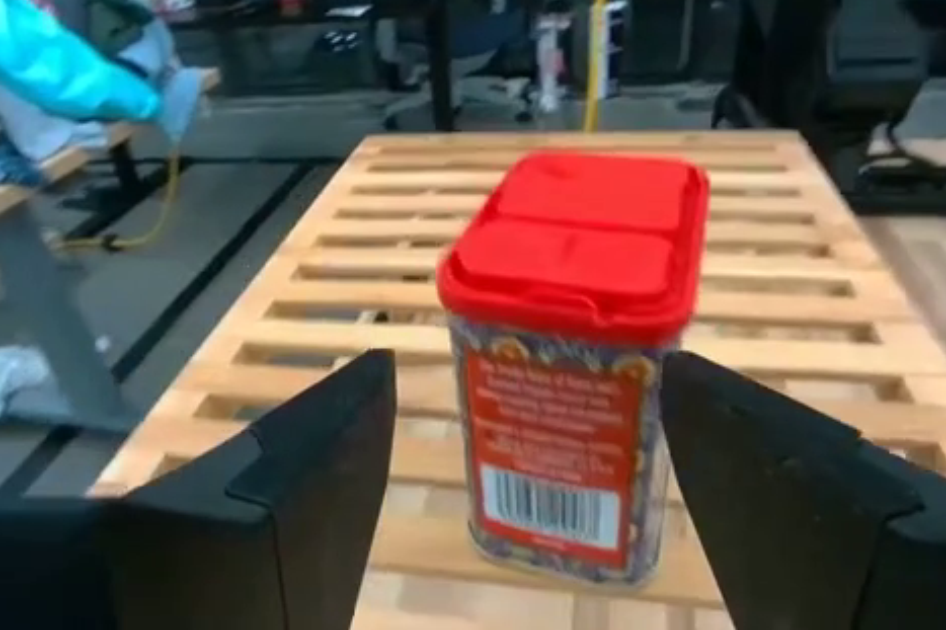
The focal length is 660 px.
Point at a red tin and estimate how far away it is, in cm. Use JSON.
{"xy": [574, 389], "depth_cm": 12.5}
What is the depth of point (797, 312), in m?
0.234
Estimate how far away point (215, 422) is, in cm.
21.4
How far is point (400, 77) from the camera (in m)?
3.201
